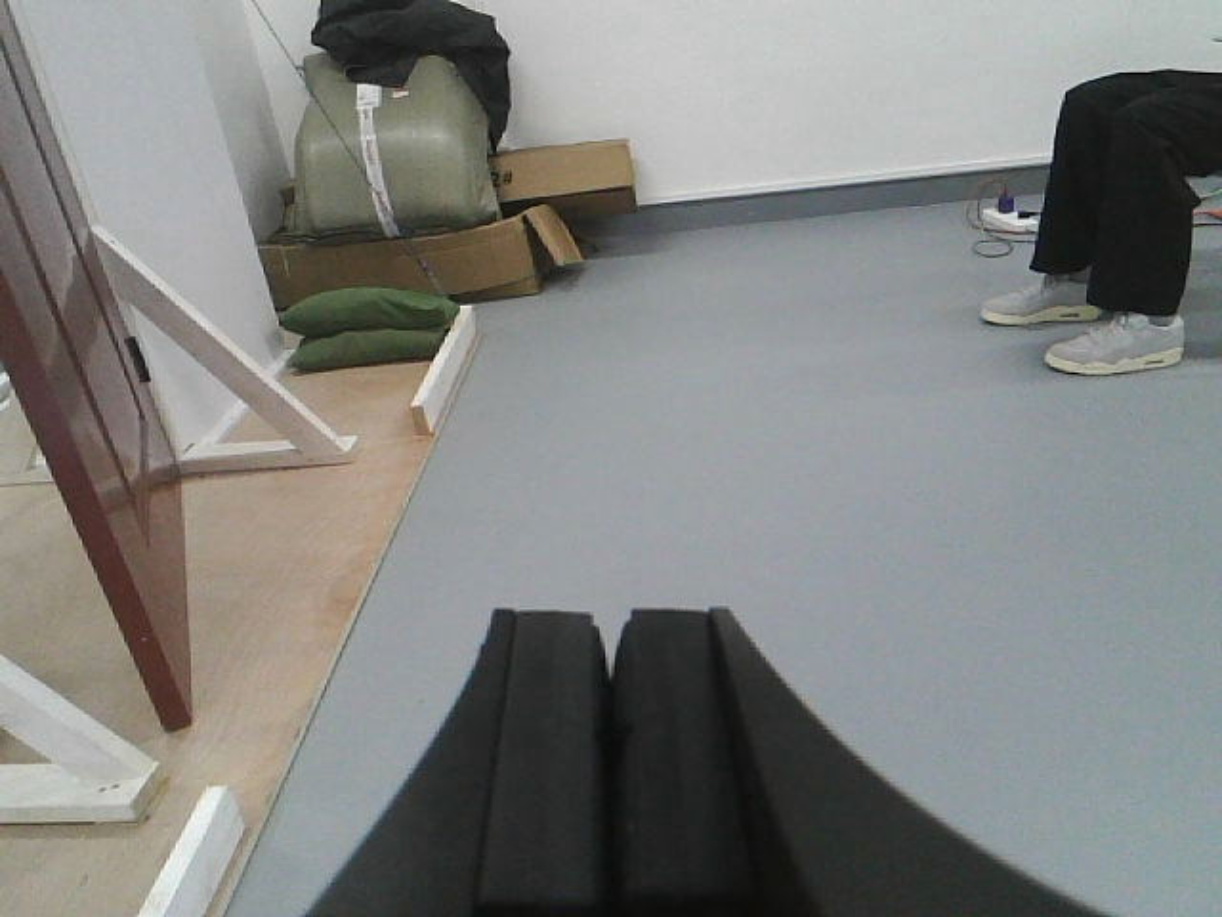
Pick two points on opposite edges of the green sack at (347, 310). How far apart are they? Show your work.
Actual size ≈ 46.6 cm
Opposite edges: (281, 316), (452, 303)
Size in the image = √((452 - 281)² + (316 - 303)²) = 171 px
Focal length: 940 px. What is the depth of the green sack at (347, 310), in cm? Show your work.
Distance = focal length × actual size / size in the image = 940 × 46.6 / 171 = 256.2 cm
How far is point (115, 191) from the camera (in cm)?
200.4
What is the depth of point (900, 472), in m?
1.858
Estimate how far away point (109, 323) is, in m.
1.803
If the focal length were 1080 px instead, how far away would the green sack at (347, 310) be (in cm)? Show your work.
Distance = focal length × actual size / size in the image = 1080 × 46.6 / 171 = 294.3 cm
